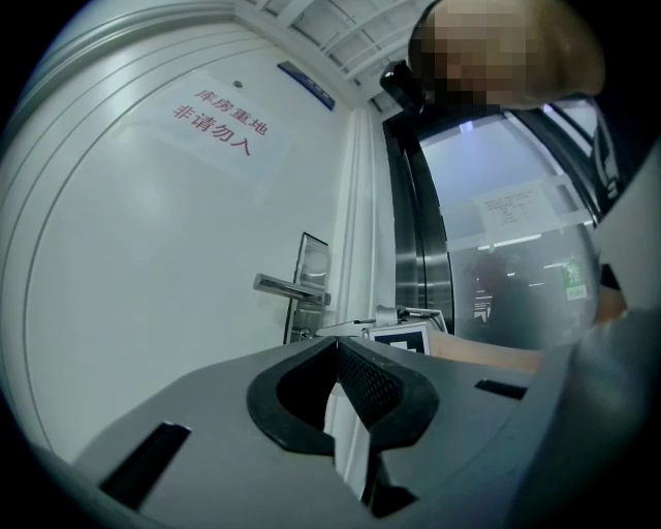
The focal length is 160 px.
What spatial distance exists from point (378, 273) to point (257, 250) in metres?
0.329

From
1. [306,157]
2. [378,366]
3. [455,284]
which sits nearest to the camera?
[378,366]

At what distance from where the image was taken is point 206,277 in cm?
18.0

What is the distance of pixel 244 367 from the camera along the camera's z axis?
60 mm

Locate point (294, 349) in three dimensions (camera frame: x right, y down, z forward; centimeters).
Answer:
(-2.2, 5.0, 8.3)

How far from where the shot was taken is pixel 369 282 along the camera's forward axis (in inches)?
14.81

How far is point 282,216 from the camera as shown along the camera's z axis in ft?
0.931

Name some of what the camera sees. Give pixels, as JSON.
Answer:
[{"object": "small blue plaque", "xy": [307, 86]}, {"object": "glass panel", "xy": [516, 301]}, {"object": "printed notice", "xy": [522, 212]}]

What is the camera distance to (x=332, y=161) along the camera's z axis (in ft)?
1.392

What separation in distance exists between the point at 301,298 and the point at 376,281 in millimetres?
234

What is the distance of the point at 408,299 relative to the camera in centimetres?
50.1

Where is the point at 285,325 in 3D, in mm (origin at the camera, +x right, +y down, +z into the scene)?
(-82, 109, 258)

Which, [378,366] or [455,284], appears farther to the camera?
[455,284]

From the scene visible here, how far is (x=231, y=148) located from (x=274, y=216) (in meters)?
0.155

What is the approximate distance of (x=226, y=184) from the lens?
211 millimetres

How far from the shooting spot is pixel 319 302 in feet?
0.816

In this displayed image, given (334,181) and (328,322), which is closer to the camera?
(328,322)

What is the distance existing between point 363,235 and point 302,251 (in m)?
0.179
